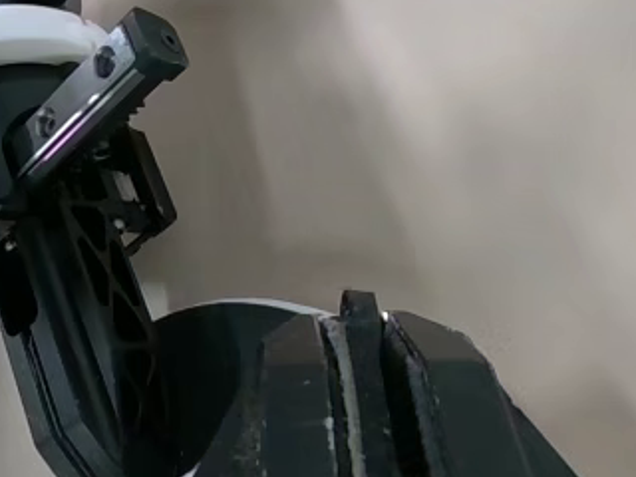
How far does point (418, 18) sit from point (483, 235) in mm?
58

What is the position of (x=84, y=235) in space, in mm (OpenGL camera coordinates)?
(-52, 1, -172)

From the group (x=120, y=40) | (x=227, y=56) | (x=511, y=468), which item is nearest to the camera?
(x=511, y=468)

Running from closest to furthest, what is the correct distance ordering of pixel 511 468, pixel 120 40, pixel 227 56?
1. pixel 511 468
2. pixel 120 40
3. pixel 227 56

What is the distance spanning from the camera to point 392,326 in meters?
0.084

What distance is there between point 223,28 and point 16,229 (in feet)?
0.273

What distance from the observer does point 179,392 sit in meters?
0.175

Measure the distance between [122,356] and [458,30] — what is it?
10.3 cm

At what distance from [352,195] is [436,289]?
0.030 meters

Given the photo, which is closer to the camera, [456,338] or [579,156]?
[456,338]

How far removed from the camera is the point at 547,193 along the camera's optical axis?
15.2 cm

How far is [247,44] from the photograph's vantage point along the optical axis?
20.7cm

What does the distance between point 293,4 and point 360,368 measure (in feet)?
0.484

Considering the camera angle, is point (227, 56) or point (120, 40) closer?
point (120, 40)

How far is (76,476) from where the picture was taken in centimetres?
15.8

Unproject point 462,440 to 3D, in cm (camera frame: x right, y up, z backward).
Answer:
(1.2, -1.7, -6.6)

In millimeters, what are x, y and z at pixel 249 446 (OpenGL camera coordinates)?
(-6, -18, -67)

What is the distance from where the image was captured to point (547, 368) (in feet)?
0.460

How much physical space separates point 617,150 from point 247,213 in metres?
0.083

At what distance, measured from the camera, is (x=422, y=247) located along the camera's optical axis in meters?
0.161

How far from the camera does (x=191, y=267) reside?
7.44 inches

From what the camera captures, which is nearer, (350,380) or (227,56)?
(350,380)

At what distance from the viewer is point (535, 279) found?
14.7cm
